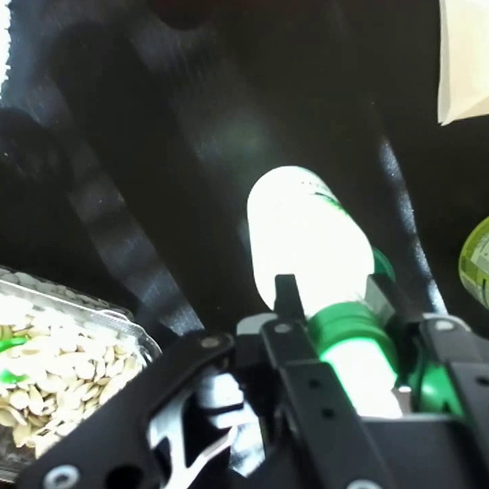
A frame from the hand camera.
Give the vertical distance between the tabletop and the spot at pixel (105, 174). 0.0 in
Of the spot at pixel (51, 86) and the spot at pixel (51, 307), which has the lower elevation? the spot at pixel (51, 86)
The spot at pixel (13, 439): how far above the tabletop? 2.3 in
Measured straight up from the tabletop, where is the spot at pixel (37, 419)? 2.2 in
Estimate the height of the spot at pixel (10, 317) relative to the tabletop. 1.9 in
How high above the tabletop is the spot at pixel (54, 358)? 2.1 in
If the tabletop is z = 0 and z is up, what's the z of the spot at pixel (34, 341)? 2.1 in
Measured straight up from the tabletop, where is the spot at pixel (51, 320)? 2.1 in
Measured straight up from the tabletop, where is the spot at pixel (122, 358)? 2.2 in
